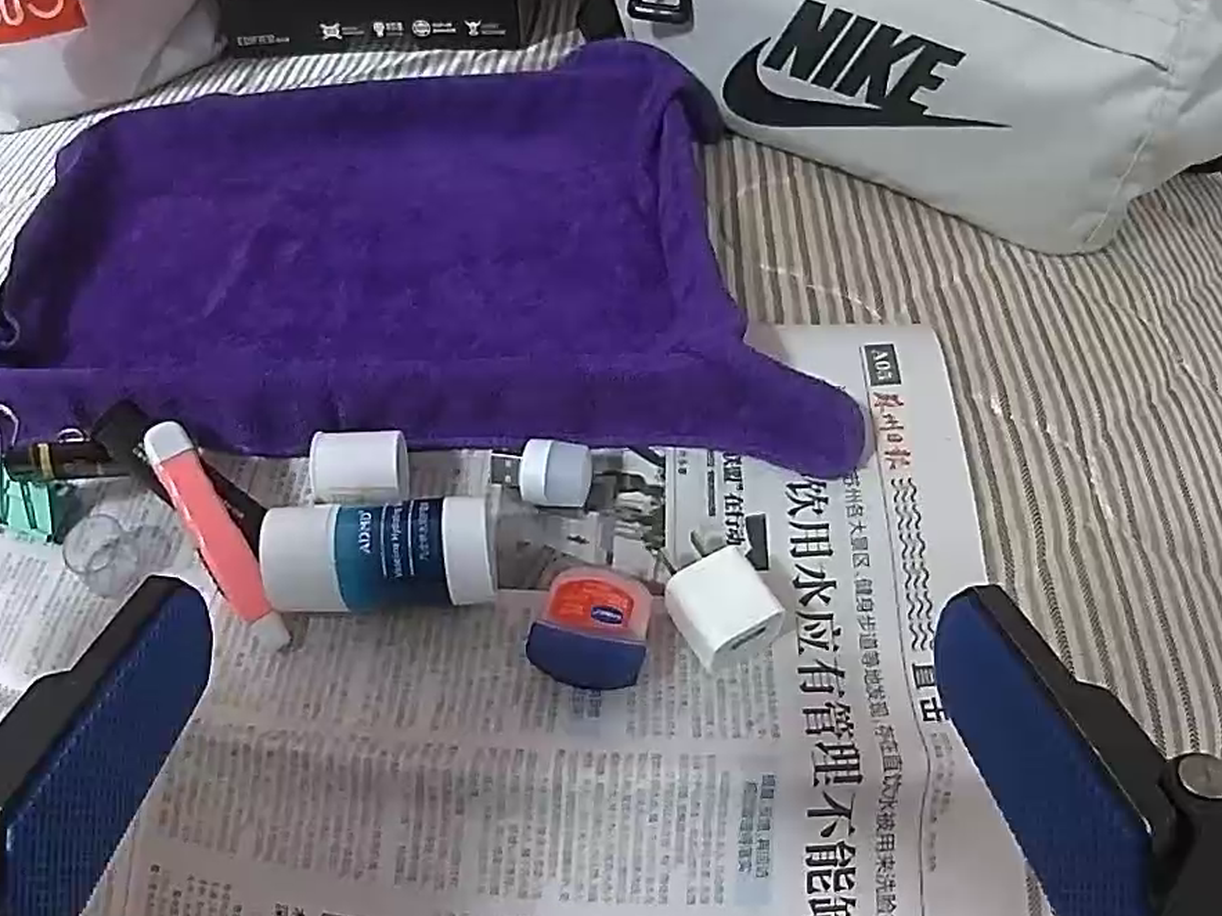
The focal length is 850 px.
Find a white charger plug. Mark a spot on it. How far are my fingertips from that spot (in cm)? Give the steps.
Where the fingertips would meet: at (583, 576), depth ≈ 12.9 cm
White charger plug: at (728, 609), depth ≈ 24.7 cm
Forward = object depth - fingertip depth = 24.7 - 12.9 = 11.8 cm
Right of the fingertips ≈ 4.5 cm
Down from the fingertips ≈ 4.5 cm
Distance = √(forward² + right² + down²) = √(11.8² + 4.5² + 4.5²) = 13.4 cm
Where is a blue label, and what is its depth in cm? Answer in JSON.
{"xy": [375, 558], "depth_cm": 25.4}
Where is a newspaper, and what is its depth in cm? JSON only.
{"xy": [504, 855], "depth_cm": 21.4}
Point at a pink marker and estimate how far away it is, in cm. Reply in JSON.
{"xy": [213, 523], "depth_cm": 26.7}
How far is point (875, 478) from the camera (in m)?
0.30
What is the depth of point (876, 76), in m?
0.37
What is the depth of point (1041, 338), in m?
0.35
